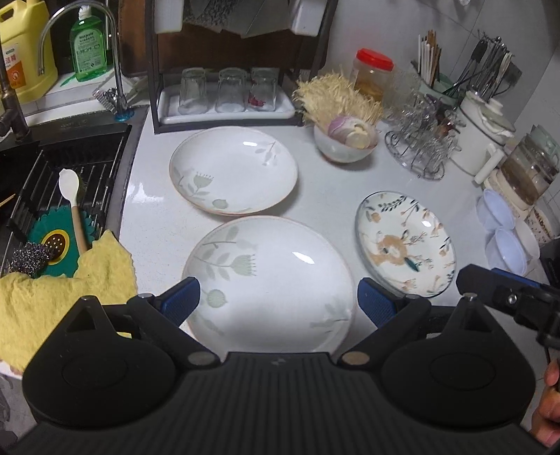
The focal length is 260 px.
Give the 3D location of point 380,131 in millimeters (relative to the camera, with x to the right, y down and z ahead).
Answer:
(241, -214, 573)

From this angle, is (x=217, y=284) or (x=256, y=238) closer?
(x=217, y=284)

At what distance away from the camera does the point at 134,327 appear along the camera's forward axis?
0.258ft

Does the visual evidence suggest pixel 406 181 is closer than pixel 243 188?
No

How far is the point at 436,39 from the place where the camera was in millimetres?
496

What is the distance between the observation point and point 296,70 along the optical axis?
1.568 feet

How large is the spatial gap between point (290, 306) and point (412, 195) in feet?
1.079

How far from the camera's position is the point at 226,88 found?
0.460 meters

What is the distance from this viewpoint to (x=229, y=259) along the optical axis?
299mm

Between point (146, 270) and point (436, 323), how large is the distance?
0.963 ft

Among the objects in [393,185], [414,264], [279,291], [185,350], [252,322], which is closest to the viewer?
[185,350]

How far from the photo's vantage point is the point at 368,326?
11.42 inches

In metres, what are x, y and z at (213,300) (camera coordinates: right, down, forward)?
(-0.072, 0.086, 0.270)

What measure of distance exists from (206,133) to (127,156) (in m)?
0.142

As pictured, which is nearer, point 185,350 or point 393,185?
point 185,350

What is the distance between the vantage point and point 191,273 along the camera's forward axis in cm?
26.0

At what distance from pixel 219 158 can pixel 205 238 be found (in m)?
0.171

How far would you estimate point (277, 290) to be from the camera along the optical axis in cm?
29.6

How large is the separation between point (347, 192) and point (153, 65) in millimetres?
372

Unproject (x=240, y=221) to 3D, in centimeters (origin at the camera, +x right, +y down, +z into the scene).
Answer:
(-4.5, 0.1, 30.7)

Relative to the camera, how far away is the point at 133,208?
32.4 cm

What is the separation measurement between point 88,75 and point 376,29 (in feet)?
2.318

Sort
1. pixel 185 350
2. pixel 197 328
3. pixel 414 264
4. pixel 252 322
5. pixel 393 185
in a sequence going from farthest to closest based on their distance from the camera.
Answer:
pixel 393 185 > pixel 414 264 > pixel 252 322 > pixel 197 328 > pixel 185 350
